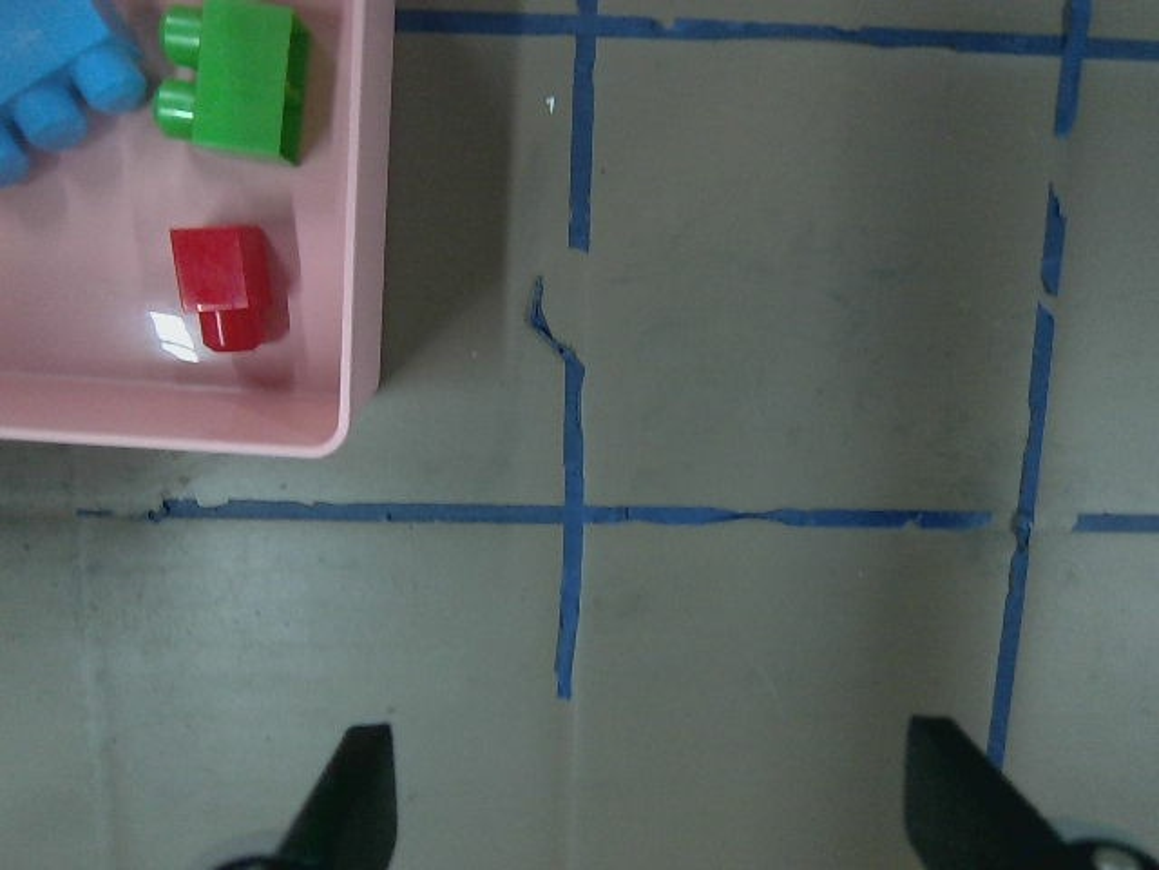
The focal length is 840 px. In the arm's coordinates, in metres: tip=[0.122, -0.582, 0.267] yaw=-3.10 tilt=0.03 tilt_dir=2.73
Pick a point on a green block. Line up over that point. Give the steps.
Green block: pixel (247, 46)
Spot straight below the gripper: (593, 492)
Gap right in the picture ≈ -0.148 m
Gap up in the picture ≈ 0.207 m
Picture right, in the arm's axes = (cos(yaw), sin(yaw)) = (cos(-3.10), sin(-3.10)) = (-0.999, -0.042)
Picture up, in the arm's axes = (-sin(yaw), cos(yaw)) = (0.042, -0.999)
Move = gap right × picture right + gap up × picture up = -0.148 × (-0.999, -0.042) + 0.207 × (0.042, -0.999) = (0.157, -0.201) m
Target = tip + move = (0.122, -0.582) + (0.157, -0.201) = (0.279, -0.783) m
Length of the move = √(0.157² + (-0.201)²) = 0.255 m
Lined up before the move (within 0.02 m)? 0.255 ≥ 0.02, so no
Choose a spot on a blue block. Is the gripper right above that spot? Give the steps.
Blue block: pixel (69, 53)
Spot straight below the gripper: (593, 492)
Gap right in the picture ≈ -0.222 m
Gap up in the picture ≈ 0.203 m
Picture right, in the arm's axes = (cos(yaw), sin(yaw)) = (cos(-3.10), sin(-3.10)) = (-0.999, -0.042)
Picture up, in the arm's axes = (-sin(yaw), cos(yaw)) = (0.042, -0.999)
Move = gap right × picture right + gap up × picture up = -0.222 × (-0.999, -0.042) + 0.203 × (0.042, -0.999) = (0.230, -0.193) m
Target = tip + move = (0.122, -0.582) + (0.230, -0.193) = (0.352, -0.775) m
Length of the move = √(0.230² + (-0.193)²) = 0.300 m
Lined up (within 0.02 m)? 0.300 ≥ 0.02, so no
